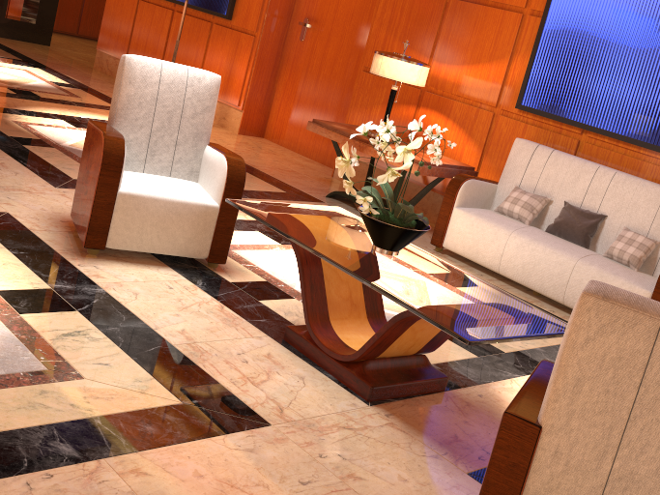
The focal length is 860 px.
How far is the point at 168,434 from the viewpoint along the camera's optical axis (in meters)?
2.83

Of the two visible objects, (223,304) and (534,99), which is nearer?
(223,304)

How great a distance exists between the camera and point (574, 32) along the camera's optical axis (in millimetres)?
6137

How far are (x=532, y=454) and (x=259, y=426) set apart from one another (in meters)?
1.13

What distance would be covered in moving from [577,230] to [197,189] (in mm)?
2634

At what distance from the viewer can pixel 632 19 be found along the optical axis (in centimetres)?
581

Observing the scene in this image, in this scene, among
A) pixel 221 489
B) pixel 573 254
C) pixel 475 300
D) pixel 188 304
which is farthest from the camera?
pixel 573 254

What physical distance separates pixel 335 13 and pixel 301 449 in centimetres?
634

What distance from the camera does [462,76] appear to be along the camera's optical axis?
6.93m

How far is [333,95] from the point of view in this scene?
8536 mm

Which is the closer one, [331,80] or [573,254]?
[573,254]

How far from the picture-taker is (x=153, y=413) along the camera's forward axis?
2942 millimetres

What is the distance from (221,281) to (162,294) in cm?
44

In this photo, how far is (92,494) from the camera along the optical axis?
2430 millimetres

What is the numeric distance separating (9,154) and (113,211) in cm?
196

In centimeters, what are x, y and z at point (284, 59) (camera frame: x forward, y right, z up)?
(907, -49, 201)

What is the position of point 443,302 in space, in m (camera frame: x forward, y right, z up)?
(3.28, 0.43, -0.21)

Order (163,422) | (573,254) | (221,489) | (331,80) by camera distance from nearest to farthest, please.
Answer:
(221,489) < (163,422) < (573,254) < (331,80)

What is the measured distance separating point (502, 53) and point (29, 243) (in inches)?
158

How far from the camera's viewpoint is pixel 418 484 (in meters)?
2.92

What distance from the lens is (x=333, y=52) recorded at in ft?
28.0

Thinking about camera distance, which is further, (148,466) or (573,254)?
(573,254)

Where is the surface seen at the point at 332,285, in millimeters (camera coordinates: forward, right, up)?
(3877, 14, -170)
